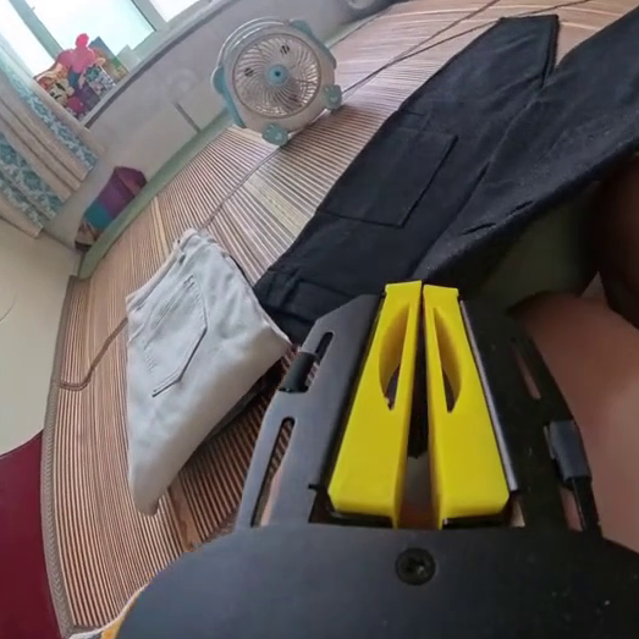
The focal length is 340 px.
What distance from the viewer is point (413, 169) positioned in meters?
0.534

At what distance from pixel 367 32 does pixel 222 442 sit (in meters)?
1.626

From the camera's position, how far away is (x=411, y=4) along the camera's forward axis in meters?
1.197

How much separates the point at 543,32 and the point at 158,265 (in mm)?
1247

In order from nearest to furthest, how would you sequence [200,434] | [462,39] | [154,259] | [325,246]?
1. [200,434]
2. [325,246]
3. [462,39]
4. [154,259]

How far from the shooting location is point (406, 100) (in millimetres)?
672

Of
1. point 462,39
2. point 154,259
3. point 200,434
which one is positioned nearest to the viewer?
point 200,434

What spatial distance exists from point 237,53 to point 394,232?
2.319ft

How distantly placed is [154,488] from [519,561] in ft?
1.760

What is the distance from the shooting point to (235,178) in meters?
0.973

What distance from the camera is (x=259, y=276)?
2.103 ft

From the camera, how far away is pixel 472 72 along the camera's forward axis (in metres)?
0.602

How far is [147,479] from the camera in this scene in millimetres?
449

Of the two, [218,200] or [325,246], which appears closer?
[325,246]

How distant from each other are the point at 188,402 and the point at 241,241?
0.411m

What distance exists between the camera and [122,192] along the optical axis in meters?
1.688

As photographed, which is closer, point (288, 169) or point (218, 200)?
point (288, 169)

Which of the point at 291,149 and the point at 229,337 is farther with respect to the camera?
the point at 291,149

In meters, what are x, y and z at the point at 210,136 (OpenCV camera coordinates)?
(-0.553, -0.828, 1.491)

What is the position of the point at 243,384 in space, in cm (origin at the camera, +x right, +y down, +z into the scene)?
(-9.8, 8.0, 43.9)

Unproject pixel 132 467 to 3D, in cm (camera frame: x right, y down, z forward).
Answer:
(-28.4, 20.8, 45.8)

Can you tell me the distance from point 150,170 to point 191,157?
401mm

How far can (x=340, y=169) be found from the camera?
67.4cm
